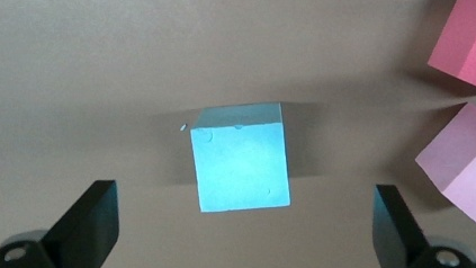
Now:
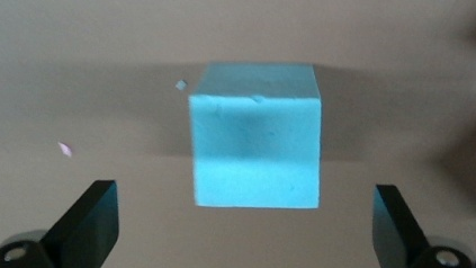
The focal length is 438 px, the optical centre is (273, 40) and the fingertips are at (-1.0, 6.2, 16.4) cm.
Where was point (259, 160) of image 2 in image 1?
[243, 172]
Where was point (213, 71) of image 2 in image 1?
[206, 112]
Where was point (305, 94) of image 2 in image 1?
[273, 120]
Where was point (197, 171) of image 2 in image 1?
[199, 185]
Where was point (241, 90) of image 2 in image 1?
[226, 122]
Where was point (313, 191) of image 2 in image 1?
[284, 192]
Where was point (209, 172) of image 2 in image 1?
[208, 185]
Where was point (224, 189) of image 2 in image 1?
[220, 197]
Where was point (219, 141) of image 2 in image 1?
[213, 160]
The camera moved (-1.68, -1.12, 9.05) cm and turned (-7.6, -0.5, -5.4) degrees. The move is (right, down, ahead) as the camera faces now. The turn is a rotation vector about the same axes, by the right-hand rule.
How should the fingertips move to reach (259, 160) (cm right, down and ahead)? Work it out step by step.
Match in image 1: (243, 172)
Lens distortion: small
Without the rotation = (243, 172) rotated by (7.6, 0.5, 5.4) degrees = (238, 108)
Parallax in y = 108 - 160 = -52 px
Pixels from centre = 108 - 40 = 68 px
Depth = (focal length * move down - pixels from centre * move ahead) / parallax = (438 * (-1.12) - 68 * 9.05) / (-52) = (-490.56 - 615.4) / (-52) = -1105.96 / (-52) = 21.3 cm
Right of the camera = (x - centre x) * depth / focal length = (259 - 273) * 21.3 / 438 = -0.7 cm
Down from the camera = (y - centre y) * depth / focal length = (160 - 40) * 21.3 / 438 = 5.8 cm
From the fingertips = (right, down, depth) - fingertips = (-0.7, 5.8, 21.3) - (-1.0, 6.2, 16.4) = (0.3, -0.4, 4.9) cm
Between the fingers? no
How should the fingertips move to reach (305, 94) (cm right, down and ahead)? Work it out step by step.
Match in image 1: (273, 120)
Lens distortion: small
Without the rotation = (273, 120) rotated by (7.6, 0.5, 5.4) degrees = (272, 61)
Parallax in x = 272 - 305 = -33 px
Pixels from centre = 272 - 273 = -1 px
Depth = (focal length * move right - pixels from centre * move ahead) / parallax = (438 * (-1.68) - (-1) * 9.05) / (-33) = (-735.84 - (-9.05)) / (-33) = -726.79 / (-33) = 22.0 cm
Right of the camera = (x - centre x) * depth / focal length = (305 - 273) * 22.0 / 438 = 1.6 cm
Down from the camera = (y - centre y) * depth / focal length = (94 - 40) * 22.0 / 438 = 2.7 cm
From the fingertips = (right, down, depth) - fingertips = (1.6, 2.7, 22.0) - (-1.0, 6.2, 16.4) = (2.6, -3.5, 5.6) cm
Between the fingers? no
